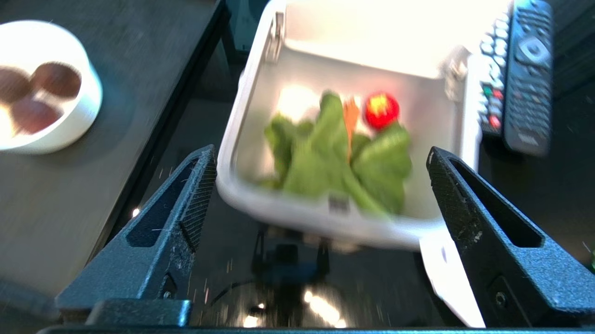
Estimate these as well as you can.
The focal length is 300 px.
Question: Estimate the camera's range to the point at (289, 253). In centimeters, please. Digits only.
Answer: 28.1

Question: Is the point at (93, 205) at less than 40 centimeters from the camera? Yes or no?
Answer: Yes.

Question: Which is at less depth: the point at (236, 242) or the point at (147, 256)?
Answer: point at (147, 256)

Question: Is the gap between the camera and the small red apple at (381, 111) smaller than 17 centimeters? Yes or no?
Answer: No.

